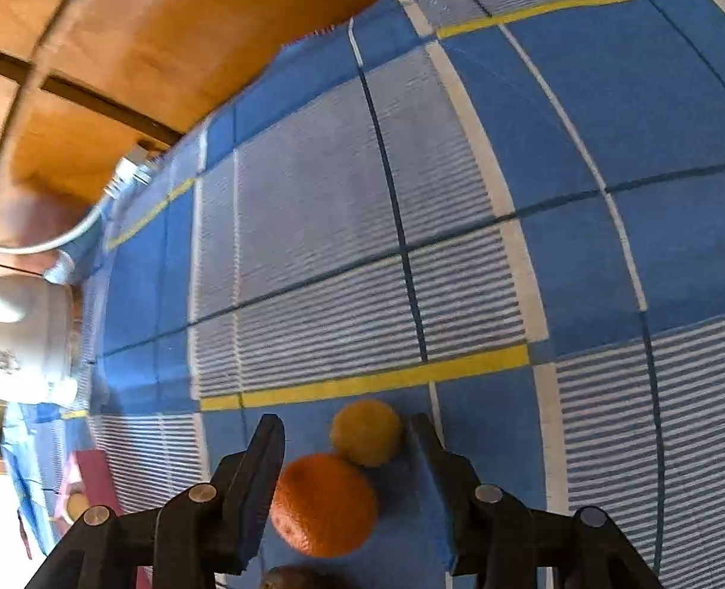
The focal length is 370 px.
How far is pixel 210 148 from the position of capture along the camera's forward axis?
0.229m

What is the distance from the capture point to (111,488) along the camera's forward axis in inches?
8.19

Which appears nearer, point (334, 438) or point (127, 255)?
point (334, 438)

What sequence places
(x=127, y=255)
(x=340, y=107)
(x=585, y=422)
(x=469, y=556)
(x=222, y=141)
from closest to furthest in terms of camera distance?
(x=469, y=556) → (x=585, y=422) → (x=340, y=107) → (x=222, y=141) → (x=127, y=255)

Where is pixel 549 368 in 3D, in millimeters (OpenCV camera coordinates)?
(59, 22, 102)

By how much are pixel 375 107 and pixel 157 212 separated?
192 mm

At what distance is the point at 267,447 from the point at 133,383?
7.27 inches

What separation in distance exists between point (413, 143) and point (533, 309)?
0.084 meters

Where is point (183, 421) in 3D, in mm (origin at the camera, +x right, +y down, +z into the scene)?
(-104, 72, 184)

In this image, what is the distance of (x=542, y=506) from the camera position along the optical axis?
92mm

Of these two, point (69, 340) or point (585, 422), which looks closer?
point (585, 422)

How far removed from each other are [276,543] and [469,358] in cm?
12.2

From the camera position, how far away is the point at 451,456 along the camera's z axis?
0.090 m

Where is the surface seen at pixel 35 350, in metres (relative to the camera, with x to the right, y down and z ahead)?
(-0.332, 0.049, 0.258)

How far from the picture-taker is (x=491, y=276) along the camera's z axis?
118mm

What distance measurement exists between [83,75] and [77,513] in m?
0.392

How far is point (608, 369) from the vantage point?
0.302ft

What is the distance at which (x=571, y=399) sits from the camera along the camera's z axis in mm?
96

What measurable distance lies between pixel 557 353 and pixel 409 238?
2.67 inches

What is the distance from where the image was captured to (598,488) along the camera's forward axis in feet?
0.275

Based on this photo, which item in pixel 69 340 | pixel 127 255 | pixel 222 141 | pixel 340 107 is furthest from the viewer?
pixel 69 340

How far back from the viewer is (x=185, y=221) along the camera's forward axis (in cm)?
22.3

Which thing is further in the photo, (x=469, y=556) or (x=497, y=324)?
(x=497, y=324)
